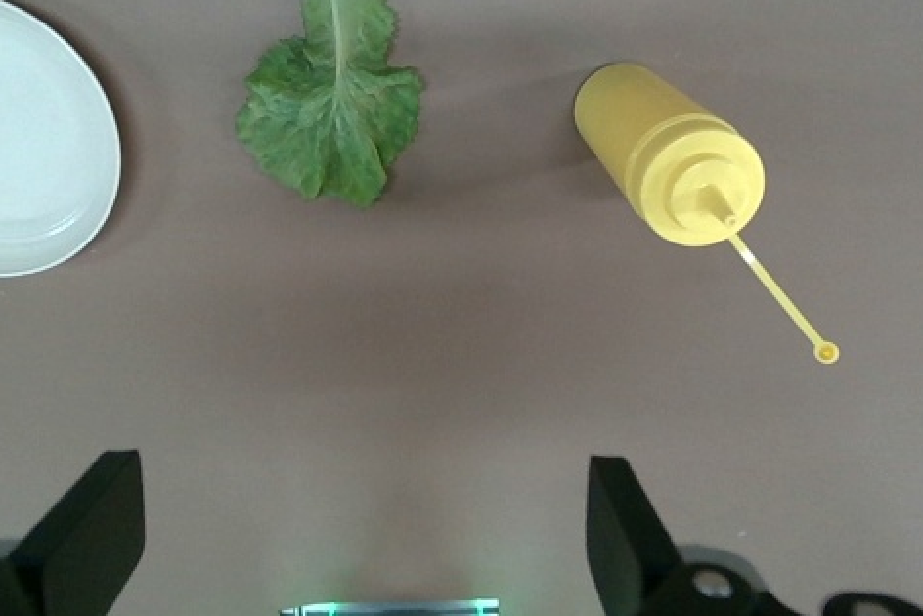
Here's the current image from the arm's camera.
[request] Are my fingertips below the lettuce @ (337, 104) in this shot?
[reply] yes
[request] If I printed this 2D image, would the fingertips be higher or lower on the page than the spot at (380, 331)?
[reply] lower
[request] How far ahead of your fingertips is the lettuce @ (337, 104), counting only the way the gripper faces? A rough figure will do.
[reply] 14 inches
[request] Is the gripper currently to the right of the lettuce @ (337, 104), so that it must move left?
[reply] yes
